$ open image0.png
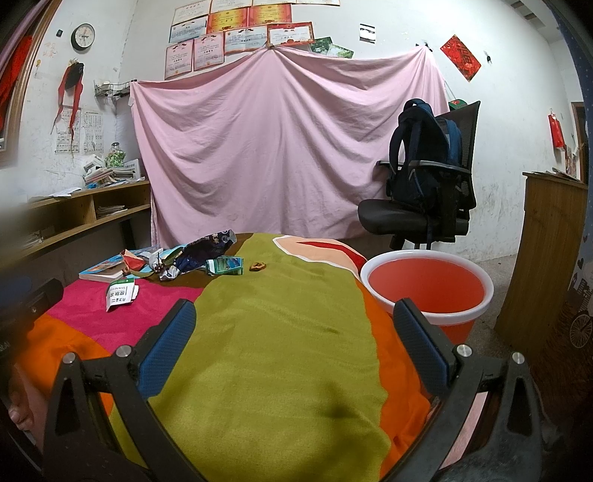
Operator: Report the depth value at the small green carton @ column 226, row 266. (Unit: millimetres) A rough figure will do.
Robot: 362
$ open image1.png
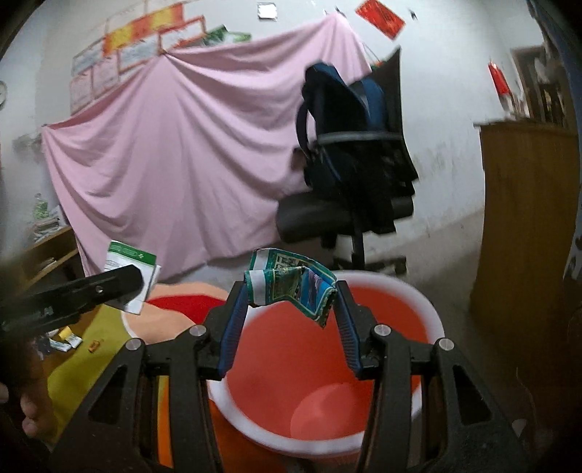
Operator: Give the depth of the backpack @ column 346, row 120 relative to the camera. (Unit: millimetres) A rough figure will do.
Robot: 535
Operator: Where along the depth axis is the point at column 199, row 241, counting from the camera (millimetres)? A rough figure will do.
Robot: 1057
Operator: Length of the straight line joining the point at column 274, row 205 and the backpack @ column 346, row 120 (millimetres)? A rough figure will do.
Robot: 596
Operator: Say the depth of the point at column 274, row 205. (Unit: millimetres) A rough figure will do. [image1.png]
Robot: 1063
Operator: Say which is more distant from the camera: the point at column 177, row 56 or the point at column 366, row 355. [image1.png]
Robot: point at column 177, row 56
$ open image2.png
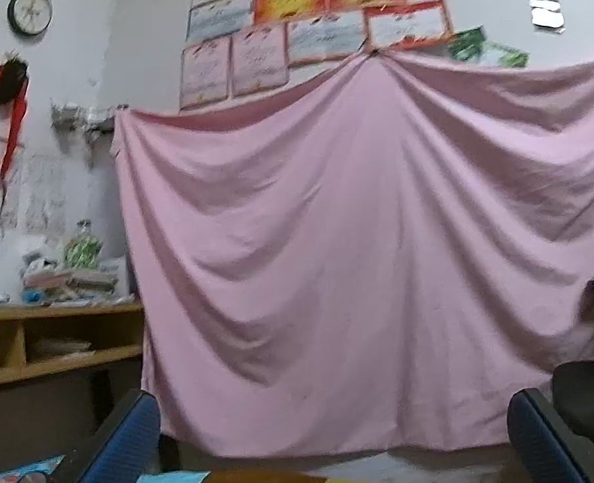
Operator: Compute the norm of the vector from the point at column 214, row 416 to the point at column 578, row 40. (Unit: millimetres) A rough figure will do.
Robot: 1630
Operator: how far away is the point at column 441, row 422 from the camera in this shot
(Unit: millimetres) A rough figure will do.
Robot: 941
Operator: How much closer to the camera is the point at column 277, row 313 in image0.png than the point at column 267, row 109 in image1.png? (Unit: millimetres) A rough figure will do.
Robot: 692
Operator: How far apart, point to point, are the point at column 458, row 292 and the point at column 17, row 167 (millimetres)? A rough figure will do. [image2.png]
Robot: 1396
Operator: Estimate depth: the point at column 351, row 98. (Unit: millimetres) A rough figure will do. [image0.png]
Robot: 1034
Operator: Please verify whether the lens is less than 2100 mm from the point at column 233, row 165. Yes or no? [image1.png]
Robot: yes
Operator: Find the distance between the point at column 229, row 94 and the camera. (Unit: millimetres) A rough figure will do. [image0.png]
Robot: 1024
